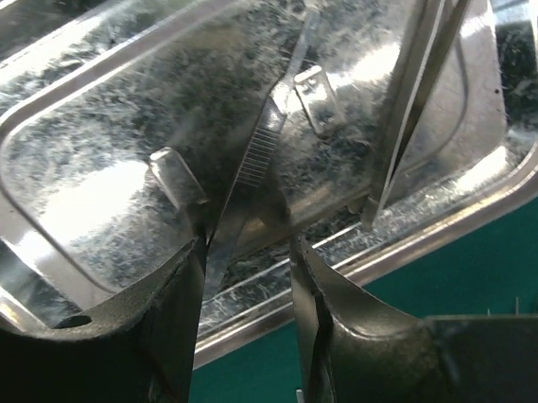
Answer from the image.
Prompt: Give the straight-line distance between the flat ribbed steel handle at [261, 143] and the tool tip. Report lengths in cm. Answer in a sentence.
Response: From the end effector fingertips to the flat ribbed steel handle at [261, 143] it is 3.9 cm.

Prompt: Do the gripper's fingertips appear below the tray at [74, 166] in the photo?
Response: Yes.

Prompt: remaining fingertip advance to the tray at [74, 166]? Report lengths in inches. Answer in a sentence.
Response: The approach-axis offset between the TCP and the tray at [74, 166] is 0.4 in.

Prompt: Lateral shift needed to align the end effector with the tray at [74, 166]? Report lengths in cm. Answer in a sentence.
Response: Measured left/right from the fingertips, the tray at [74, 166] sits 6.1 cm left.

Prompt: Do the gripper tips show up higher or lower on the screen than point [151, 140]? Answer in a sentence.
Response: In the photo, the gripper tips appear lower than point [151, 140].

